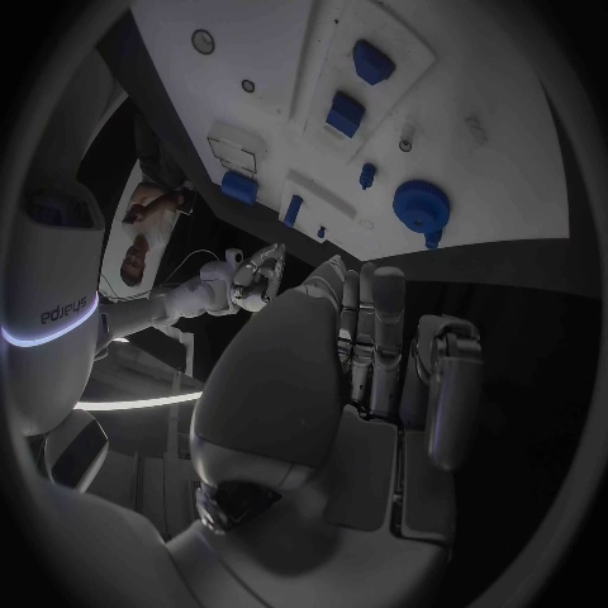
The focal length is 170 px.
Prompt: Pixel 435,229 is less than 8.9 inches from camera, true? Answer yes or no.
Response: Yes.

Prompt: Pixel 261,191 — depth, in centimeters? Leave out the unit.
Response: 28.8

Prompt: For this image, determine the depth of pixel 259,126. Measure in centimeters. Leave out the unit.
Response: 14.3

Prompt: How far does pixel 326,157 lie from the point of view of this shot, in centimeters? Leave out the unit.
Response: 15.8

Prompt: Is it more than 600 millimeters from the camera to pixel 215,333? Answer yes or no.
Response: Yes.

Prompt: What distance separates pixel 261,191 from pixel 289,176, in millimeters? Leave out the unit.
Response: 111

